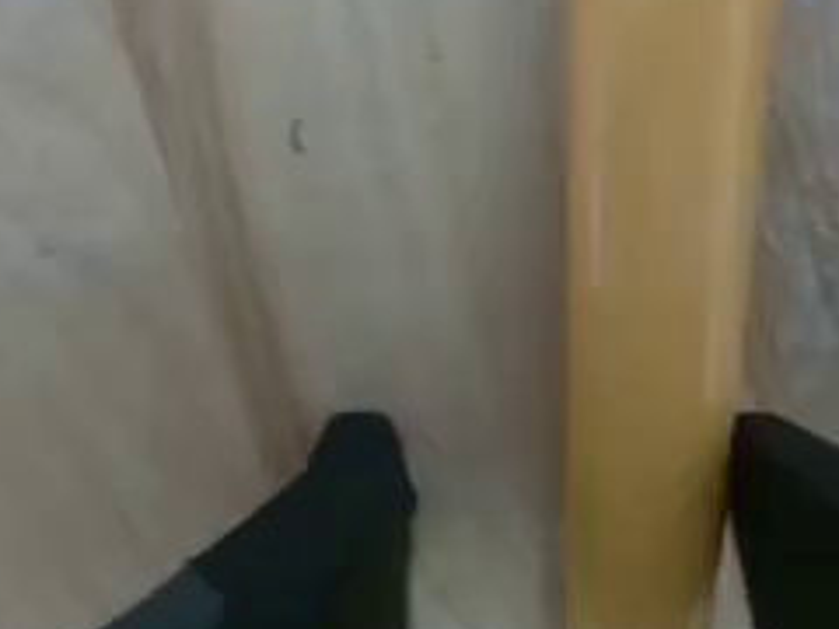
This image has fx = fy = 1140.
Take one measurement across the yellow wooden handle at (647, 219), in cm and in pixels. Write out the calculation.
Actual size: about 1.5 cm
Opposite edges: (572, 217), (754, 223)
Size in the image = sqrt((754 - 572)^2 + (223 - 217)^2) = 182 px
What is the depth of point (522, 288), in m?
0.095
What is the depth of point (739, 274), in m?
0.092
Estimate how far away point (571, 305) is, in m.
0.093
